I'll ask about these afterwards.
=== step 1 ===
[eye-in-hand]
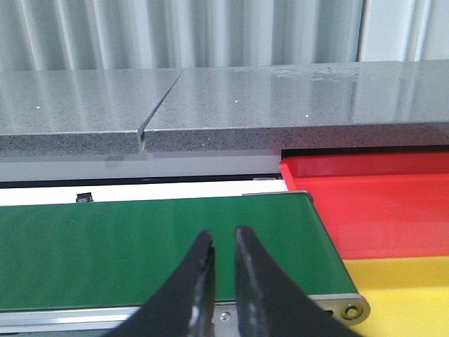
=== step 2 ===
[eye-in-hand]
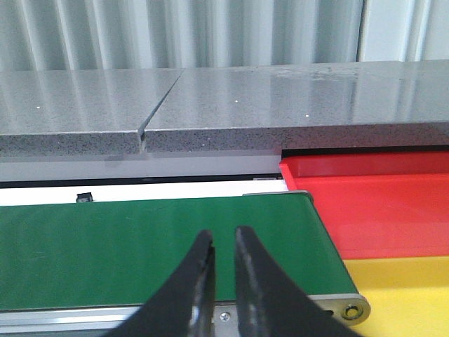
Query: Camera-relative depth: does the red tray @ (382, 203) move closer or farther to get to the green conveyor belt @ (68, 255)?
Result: Closer
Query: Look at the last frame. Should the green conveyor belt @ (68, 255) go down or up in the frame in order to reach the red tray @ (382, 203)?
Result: Up
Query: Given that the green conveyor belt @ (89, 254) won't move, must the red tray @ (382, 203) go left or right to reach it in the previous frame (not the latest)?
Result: Left
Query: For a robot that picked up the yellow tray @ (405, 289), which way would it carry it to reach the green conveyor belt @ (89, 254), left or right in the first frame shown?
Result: Left
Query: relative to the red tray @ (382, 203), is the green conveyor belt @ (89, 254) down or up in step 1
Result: Down
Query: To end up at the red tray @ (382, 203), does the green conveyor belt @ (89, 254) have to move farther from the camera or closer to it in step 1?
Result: Farther
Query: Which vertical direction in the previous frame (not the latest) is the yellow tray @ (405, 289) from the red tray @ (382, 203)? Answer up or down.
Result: Down
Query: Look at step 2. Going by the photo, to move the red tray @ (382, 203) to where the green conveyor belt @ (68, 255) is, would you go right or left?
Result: Left
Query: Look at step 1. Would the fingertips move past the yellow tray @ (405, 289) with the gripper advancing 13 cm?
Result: No
